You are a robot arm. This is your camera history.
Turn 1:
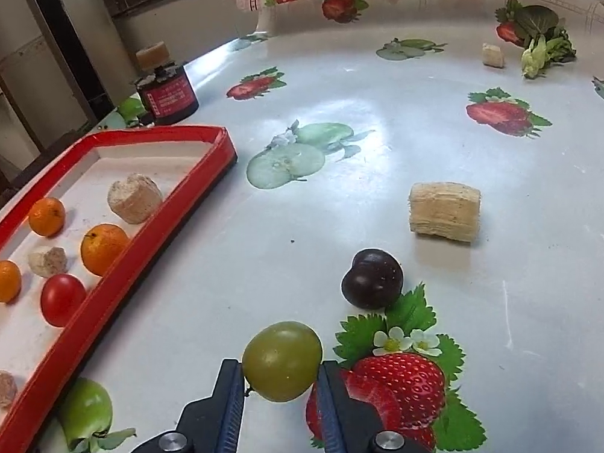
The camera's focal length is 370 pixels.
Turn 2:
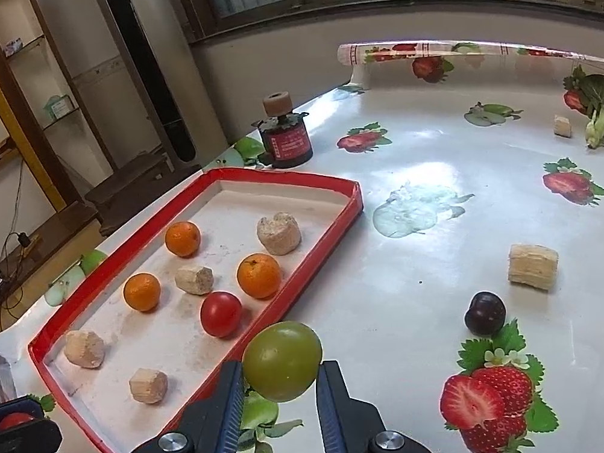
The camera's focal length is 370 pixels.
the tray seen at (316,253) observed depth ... 10.9 in
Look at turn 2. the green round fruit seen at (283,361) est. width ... 1.1 in
